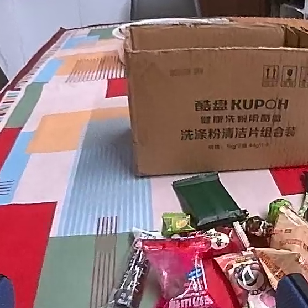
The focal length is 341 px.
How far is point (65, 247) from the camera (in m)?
0.315
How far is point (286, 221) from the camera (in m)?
0.272
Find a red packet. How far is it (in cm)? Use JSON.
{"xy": [181, 281], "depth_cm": 24.5}
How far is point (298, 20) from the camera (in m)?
0.728
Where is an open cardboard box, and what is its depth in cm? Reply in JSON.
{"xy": [232, 98], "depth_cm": 32.9}
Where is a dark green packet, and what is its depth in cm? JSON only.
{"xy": [204, 198], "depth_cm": 34.0}
